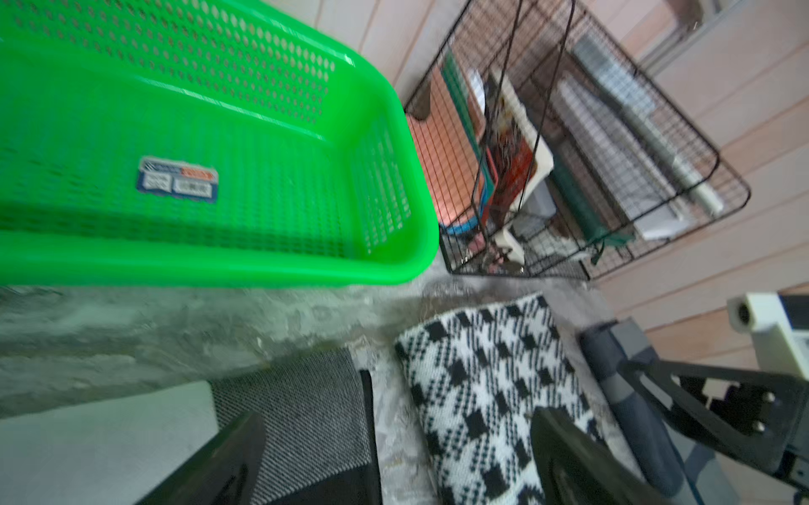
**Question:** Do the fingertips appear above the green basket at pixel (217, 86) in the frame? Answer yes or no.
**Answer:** no

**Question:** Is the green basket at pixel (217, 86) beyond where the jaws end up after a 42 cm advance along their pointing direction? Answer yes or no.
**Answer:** no

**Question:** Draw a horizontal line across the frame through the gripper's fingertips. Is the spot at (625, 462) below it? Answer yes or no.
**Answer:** yes

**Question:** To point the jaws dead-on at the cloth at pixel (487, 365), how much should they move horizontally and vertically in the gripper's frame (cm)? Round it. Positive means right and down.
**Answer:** +9, +13

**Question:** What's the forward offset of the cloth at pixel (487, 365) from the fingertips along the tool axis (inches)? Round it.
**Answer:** 6

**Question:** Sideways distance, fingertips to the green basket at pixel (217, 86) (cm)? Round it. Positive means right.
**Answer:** -18

